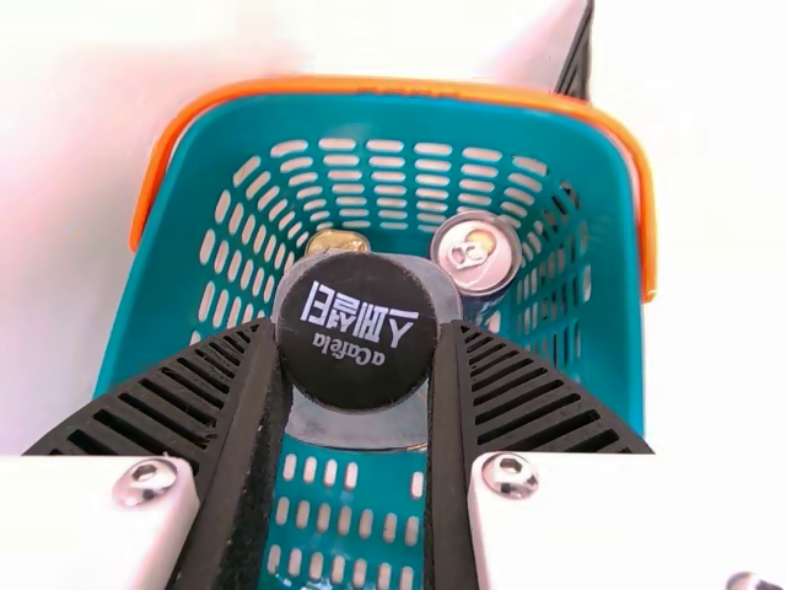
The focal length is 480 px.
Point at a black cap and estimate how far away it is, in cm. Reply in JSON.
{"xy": [356, 331], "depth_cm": 11.3}
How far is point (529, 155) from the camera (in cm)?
31.6
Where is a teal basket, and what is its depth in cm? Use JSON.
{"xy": [272, 169], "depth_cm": 35.6}
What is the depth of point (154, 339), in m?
0.263
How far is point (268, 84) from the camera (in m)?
0.307
